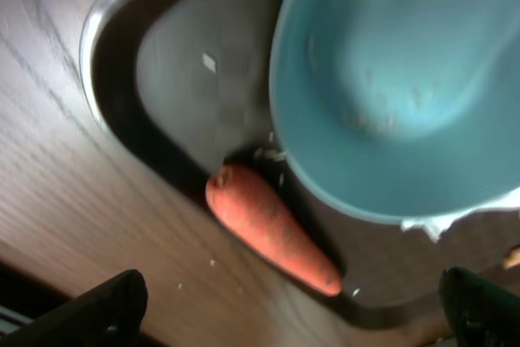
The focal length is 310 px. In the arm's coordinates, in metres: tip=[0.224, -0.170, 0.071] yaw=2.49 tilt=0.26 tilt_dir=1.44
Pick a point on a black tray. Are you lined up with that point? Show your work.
Black tray: at (205, 126)
Going straight down, the gripper lands at: (272, 142)
Error right in the image ≈ -0.031 m
Error up in the image ≈ 0.011 m
Image right, in the arm's axes = (cos(yaw), sin(yaw)) = (cos(2.49), sin(2.49)) = (-0.795, 0.606)
Image up, in the arm's axes = (-sin(yaw), cos(yaw)) = (-0.606, -0.795)
Move = error right × image right + error up × image up = -0.031 × (-0.795, 0.606) + 0.011 × (-0.606, -0.795) = (0.018, -0.028) m
Target = tip + move = (0.224, -0.170) + (0.018, -0.028) = (0.242, -0.198) m
Length of the move = √(0.018² + (-0.028)²) = 0.033 m
Lined up (within 0.02 m)? 0.033 ≥ 0.02, so no
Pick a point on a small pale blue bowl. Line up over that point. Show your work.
Small pale blue bowl: at (436, 93)
Going straight down, the gripper lands at: (272, 142)
Error right in the image ≈ 0.076 m
Error up in the image ≈ 0.027 m
Image right, in the arm's axes = (cos(yaw), sin(yaw)) = (cos(2.49), sin(2.49)) = (-0.795, 0.606)
Image up, in the arm's axes = (-sin(yaw), cos(yaw)) = (-0.606, -0.795)
Move = error right × image right + error up × image up = 0.076 × (-0.795, 0.606) + 0.027 × (-0.606, -0.795) = (-0.077, 0.025) m
Target = tip + move = (0.224, -0.170) + (-0.077, 0.025) = (0.147, -0.145) m
Length of the move = √((-0.077)² + 0.025²) = 0.081 m
Lined up before the move (within 0.02 m)? 0.081 ≥ 0.02, so no
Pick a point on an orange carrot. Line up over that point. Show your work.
Orange carrot: at (246, 203)
Going straight down, the gripper lands at: (272, 142)
Error right in the image ≈ -0.015 m
Error up in the image ≈ -0.015 m
Image right, in the arm's axes = (cos(yaw), sin(yaw)) = (cos(2.49), sin(2.49)) = (-0.795, 0.606)
Image up, in the arm's axes = (-sin(yaw), cos(yaw)) = (-0.606, -0.795)
Move = error right × image right + error up × image up = -0.015 × (-0.795, 0.606) + (-0.015) × (-0.606, -0.795) = (0.021, 0.003) m
Target = tip + move = (0.224, -0.170) + (0.021, 0.003) = (0.245, -0.167) m
Length of the move = √(0.021² + 0.003²) = 0.021 m
Lined up before the move (within 0.02 m)? 0.021 ≥ 0.02, so no
